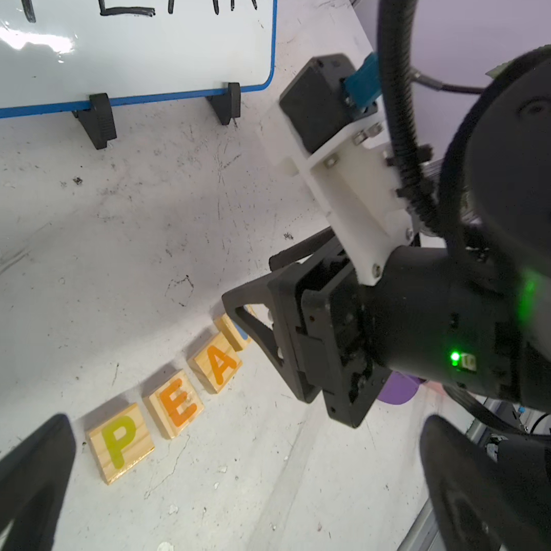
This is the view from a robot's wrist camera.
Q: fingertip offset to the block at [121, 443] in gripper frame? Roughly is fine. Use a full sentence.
Your fingertips get to the block at [121, 443] if you move the hand 8 centimeters to the left, 10 centimeters down and 7 centimeters forward.
